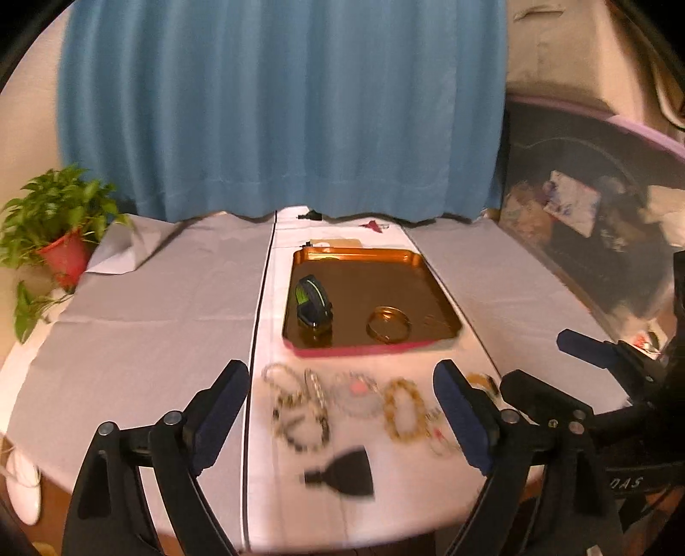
camera to the white-covered table at column 150, row 317 distance pls
A rough figure will do.
362 mm

From where the camera sits, does pixel column 296, row 161 lie nearer than pixel column 226, row 388? (yes/no)
no

What is the distance between the camera and pixel column 274, row 498? A rough figure will do.
184 mm

Can you tell me which is farther away, pixel column 152, row 301 or pixel column 460, row 222?
pixel column 460, row 222

